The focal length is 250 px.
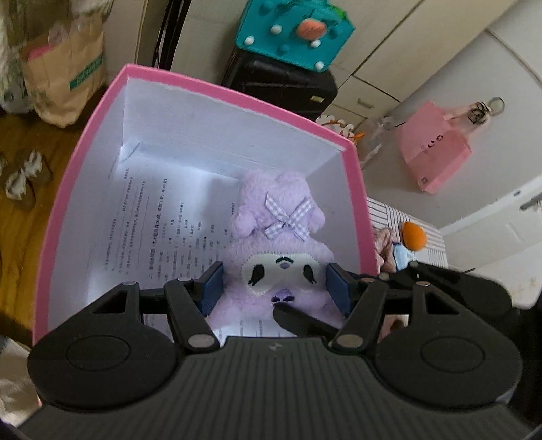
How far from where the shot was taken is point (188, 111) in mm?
184

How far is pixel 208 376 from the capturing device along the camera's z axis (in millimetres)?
44

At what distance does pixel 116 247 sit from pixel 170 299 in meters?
0.142

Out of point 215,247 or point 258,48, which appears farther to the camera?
point 258,48

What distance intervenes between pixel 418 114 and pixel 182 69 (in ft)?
3.215

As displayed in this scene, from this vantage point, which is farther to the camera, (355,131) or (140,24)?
(355,131)

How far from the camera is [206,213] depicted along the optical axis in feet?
0.792

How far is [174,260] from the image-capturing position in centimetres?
21.0

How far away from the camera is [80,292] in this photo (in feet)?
0.443

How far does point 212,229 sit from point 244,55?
61.1 centimetres

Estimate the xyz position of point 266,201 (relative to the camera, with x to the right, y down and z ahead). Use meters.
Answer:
(-0.004, -0.005, 0.156)

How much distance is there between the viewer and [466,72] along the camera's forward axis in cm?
73.7

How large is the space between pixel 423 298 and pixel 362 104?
1.208 m

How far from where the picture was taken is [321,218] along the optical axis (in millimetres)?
167

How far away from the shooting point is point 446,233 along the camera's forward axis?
86.0cm

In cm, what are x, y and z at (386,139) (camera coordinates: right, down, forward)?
(55.4, -34.3, 112.5)

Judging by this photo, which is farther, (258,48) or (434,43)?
(434,43)

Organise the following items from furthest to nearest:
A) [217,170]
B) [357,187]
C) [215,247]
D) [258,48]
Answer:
[258,48]
[217,170]
[215,247]
[357,187]

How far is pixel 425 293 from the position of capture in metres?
0.083

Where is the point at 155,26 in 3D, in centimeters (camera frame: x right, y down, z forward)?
(-49.6, -77.0, 77.3)

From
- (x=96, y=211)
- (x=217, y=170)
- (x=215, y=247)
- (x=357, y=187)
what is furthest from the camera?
(x=217, y=170)

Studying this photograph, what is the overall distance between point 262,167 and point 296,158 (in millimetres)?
36

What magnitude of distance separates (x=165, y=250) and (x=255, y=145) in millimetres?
125
